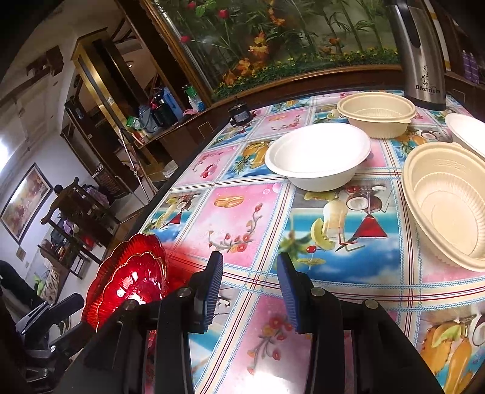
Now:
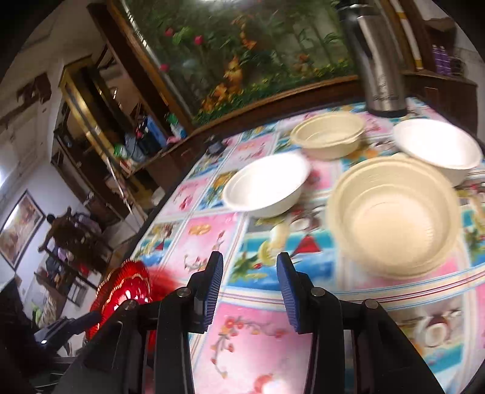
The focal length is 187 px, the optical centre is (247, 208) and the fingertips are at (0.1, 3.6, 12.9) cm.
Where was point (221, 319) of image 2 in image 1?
[263, 316]
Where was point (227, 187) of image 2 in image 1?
[270, 152]
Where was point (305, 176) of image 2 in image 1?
[366, 148]
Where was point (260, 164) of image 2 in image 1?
[308, 131]
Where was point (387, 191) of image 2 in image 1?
[445, 180]
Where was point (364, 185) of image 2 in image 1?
[428, 168]
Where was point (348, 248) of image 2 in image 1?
[425, 233]
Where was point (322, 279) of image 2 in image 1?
[389, 268]
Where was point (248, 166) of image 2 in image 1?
[292, 133]
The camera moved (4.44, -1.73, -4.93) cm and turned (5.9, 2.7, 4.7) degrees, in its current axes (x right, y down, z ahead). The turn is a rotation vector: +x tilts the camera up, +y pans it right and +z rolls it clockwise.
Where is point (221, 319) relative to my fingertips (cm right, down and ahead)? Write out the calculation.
Same point in image 1: (263, 316)
Lens distortion: too large to triangulate
Depth ≈ 18.2 cm
Right of the camera ≈ -2.9 cm
Down from the camera ≈ 12.5 cm
Offset = (right, down, depth) − fingertips = (-2.9, 12.5, 18.2) − (0.1, 3.6, 12.9) = (-3.0, 8.9, 5.3) cm
Between the fingers? no
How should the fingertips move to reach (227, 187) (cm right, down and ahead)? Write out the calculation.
Same point in image 1: (270, 152)
Lens distortion: small
Corrected for the turn = (270, 152) rotated by (-5.9, -2.7, -4.7) degrees = (257, 171)
Shift in x = 257 − 227 = 30 px
Pixels from centre = 257 − 247 = 10 px
Depth = (focal length × move right − pixels from centre × move ahead) ÷ shift = (187 × 4.44 − 10 × (-4.93)) ÷ 30 = (830.28 − (-49.3)) ÷ 30 = 879.58 ÷ 30 = 29.3 cm
Right of the camera = (x − centre x) × depth ÷ focal length = (227 − 247) × 29.3 ÷ 187 = -3.1 cm
Down from the camera = (y − centre y) × depth ÷ focal length = (187 − 208) × 29.3 ÷ 187 = -3.3 cm
Offset = (right, down, depth) − fingertips = (-3.1, -3.3, 29.3) − (0.1, 3.6, 12.9) = (-3.2, -6.9, 16.4) cm
Between the fingers? no
